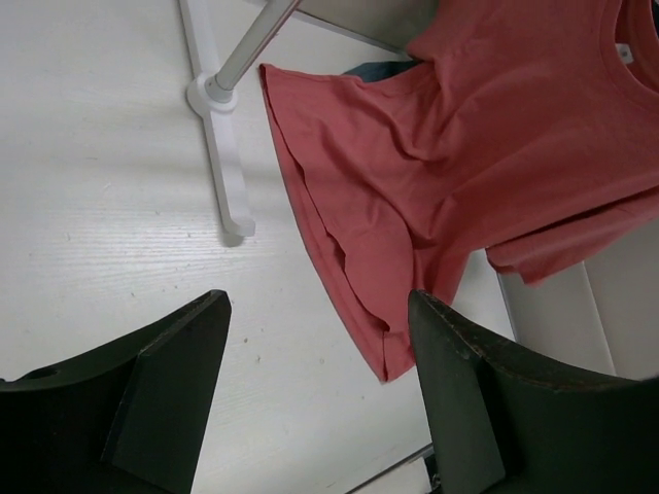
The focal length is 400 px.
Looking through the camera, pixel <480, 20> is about 64.3 cm away.
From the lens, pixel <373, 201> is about 63.8 cm away.
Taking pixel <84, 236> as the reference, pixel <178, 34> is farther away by 12.6 cm.
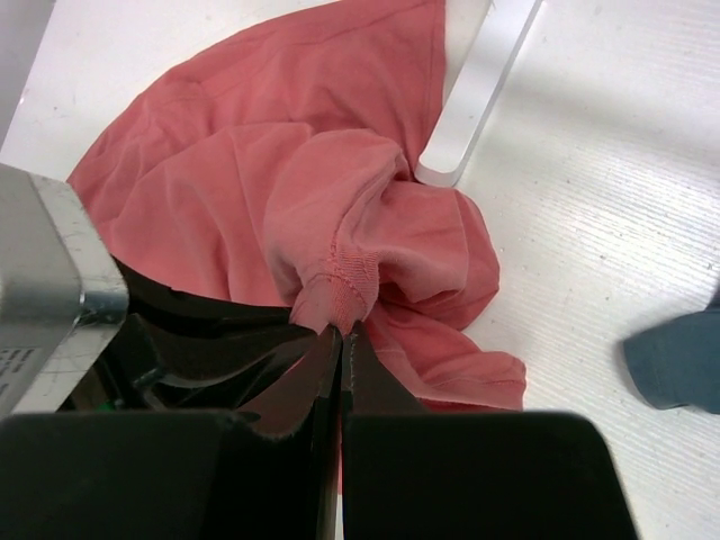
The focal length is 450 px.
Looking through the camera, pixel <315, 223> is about 19.6 cm away.
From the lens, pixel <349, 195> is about 20.4 cm away.
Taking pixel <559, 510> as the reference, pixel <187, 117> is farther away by 39.2 cm.
